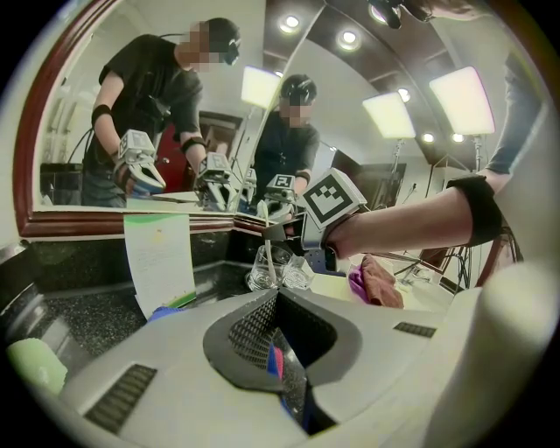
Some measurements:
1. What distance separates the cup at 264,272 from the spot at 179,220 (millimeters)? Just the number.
173
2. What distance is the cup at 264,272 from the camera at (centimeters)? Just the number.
24.4
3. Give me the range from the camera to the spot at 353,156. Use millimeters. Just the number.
1906
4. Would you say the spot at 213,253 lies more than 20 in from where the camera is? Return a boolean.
false
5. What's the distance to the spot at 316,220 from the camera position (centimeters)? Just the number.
18.0
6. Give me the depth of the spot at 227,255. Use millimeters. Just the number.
326
